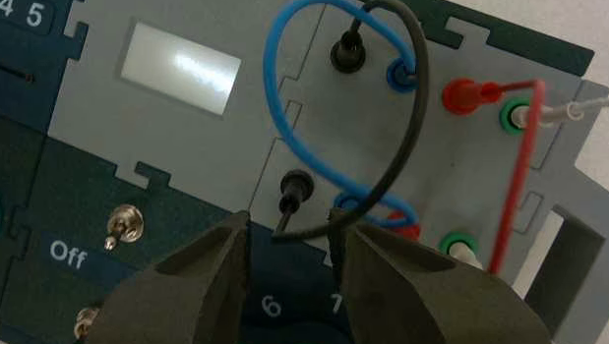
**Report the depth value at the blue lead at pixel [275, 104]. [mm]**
Roughly 167mm.

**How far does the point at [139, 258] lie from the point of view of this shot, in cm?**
Roughly 18.4cm.

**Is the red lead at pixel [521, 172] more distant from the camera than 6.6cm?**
Yes.

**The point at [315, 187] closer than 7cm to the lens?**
No.

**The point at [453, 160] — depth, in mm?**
Roughly 168mm.

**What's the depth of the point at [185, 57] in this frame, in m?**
Roughly 0.170m.

